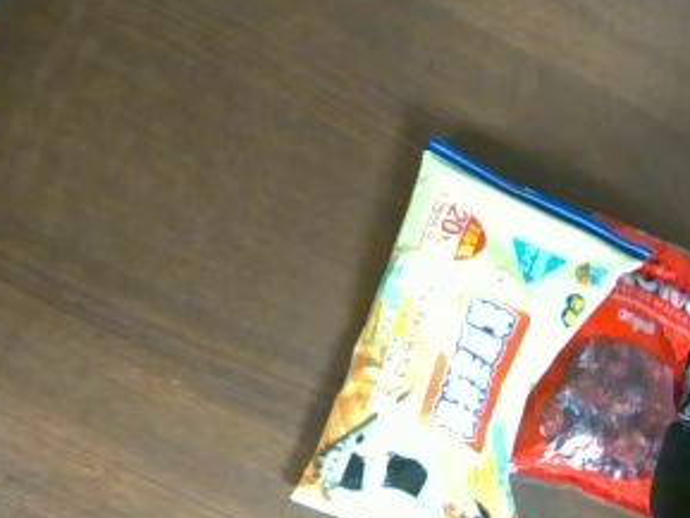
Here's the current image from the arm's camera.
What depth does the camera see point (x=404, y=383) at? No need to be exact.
Close to 45 cm.
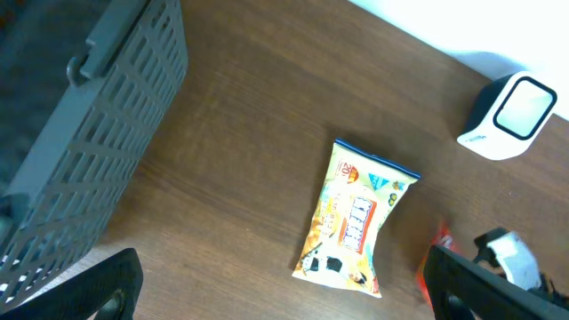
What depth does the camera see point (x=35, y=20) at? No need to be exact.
Close to 42 cm.
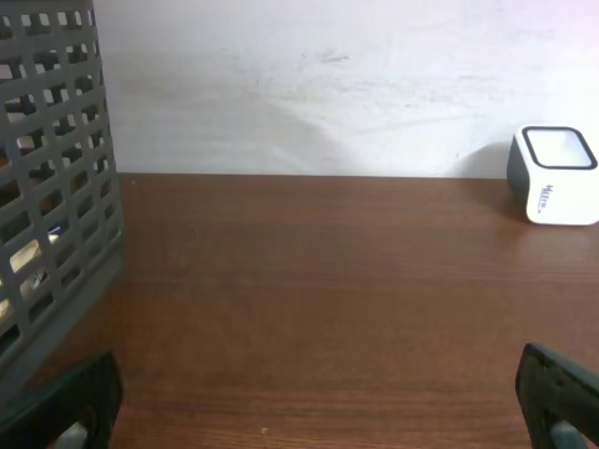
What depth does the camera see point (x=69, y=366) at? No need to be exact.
Close to 32 cm.
